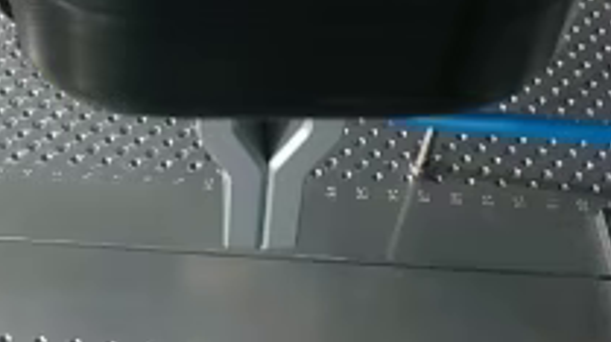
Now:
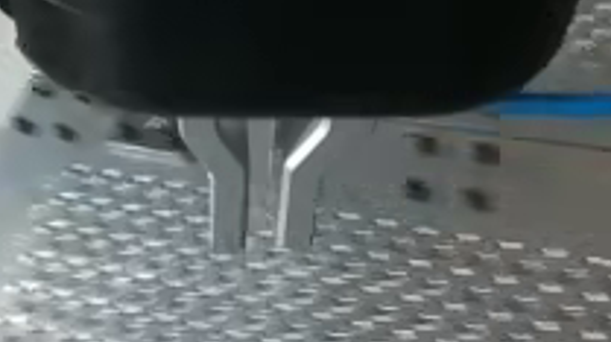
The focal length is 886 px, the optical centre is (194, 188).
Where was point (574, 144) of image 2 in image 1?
[3, 240]
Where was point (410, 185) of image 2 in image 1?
out of view
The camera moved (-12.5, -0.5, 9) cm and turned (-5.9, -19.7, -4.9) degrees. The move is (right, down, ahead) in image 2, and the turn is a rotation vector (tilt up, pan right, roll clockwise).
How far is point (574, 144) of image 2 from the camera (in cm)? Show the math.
In image 1: (3, 240)
Lens distortion: small
With the camera's turn undone = (3, 240) rotated by (5.9, 19.7, 4.9) degrees = (311, 145)
Shift in x = 311 - 574 = -263 px
Pixels from centre = 311 - 194 = 117 px
Depth = (focal length * move right - pixels from centre * move ahead) / shift = (886 * (-12.5) - 117 * 9) / (-263) = (-11075 - 1053) / (-263) = -12128 / (-263) = 46.1 cm
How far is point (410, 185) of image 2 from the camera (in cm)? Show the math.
In image 1: out of view, so can't triangulate
Depth ≈ 47.0 cm
